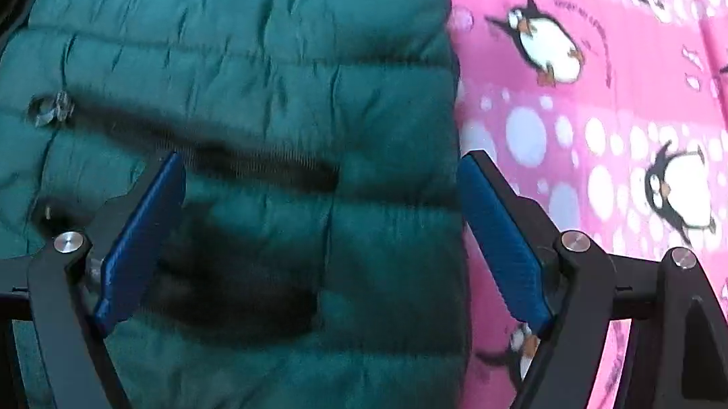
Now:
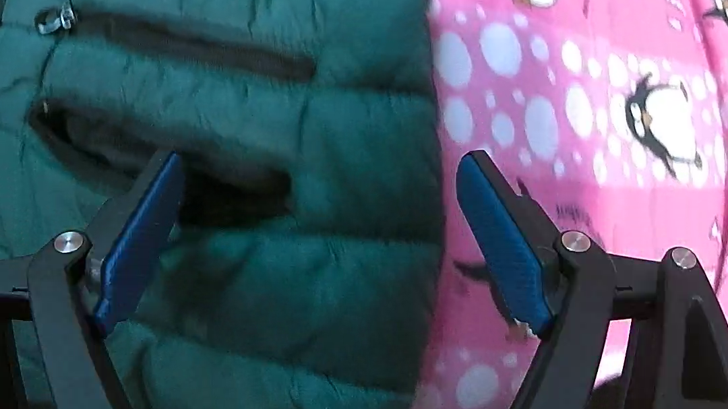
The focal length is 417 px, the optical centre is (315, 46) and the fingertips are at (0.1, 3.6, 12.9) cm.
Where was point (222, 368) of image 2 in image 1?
out of view
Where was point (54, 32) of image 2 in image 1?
[50, 123]
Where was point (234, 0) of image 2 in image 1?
[246, 98]
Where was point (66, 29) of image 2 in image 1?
[62, 121]
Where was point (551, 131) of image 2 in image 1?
[573, 216]
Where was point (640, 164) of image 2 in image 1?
[657, 236]
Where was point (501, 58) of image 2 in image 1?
[527, 148]
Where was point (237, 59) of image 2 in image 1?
[252, 170]
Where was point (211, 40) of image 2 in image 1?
[222, 145]
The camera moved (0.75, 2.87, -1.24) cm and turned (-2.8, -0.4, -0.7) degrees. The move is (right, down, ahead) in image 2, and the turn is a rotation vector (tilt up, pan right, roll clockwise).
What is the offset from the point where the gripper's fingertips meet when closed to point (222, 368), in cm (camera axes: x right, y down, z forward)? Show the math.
In image 1: out of view, so can't triangulate
Depth ~ 9.6 cm
Right of the camera ~ -2.8 cm
Down from the camera ~ 9.7 cm
Offset = (right, down, depth) - fingertips = (-2.8, 9.7, 9.6) - (0.1, 3.6, 12.9) = (-2.9, 6.1, -3.3) cm
Would the fingertips close on that exact spot? no
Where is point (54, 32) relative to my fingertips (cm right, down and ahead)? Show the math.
In image 1: (50, 123)
Lens distortion: too large to triangulate
Depth ~ 15.7 cm
Right of the camera ~ -11.4 cm
Down from the camera ~ -0.6 cm
Offset = (right, down, depth) - fingertips = (-11.4, -0.6, 15.7) - (0.1, 3.6, 12.9) = (-11.5, -4.2, 2.8) cm
Would the fingertips close on that exact spot? no
